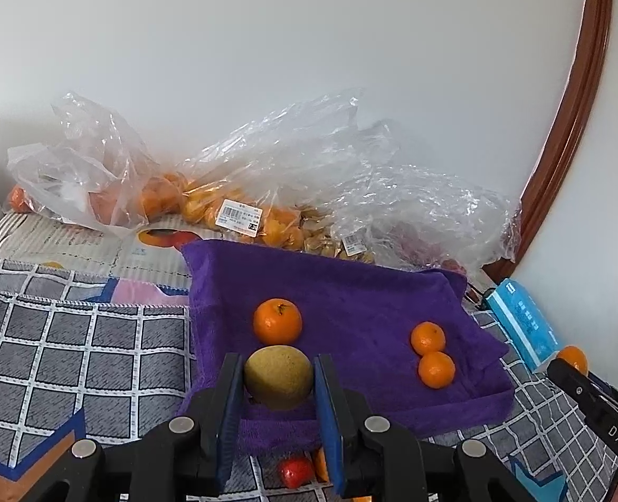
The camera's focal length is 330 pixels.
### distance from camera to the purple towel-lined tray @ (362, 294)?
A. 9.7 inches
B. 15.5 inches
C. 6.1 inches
B. 15.5 inches

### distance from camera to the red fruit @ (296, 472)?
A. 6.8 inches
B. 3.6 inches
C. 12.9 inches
A. 6.8 inches

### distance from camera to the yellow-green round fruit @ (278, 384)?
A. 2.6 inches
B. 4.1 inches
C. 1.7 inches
B. 4.1 inches

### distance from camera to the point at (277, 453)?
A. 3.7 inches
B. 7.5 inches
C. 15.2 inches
B. 7.5 inches

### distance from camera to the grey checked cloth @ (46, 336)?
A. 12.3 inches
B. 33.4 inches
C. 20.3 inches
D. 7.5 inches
D. 7.5 inches

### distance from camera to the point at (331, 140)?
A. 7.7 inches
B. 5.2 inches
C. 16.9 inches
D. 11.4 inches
C. 16.9 inches

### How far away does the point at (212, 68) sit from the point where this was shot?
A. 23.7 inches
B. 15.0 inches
B. 15.0 inches

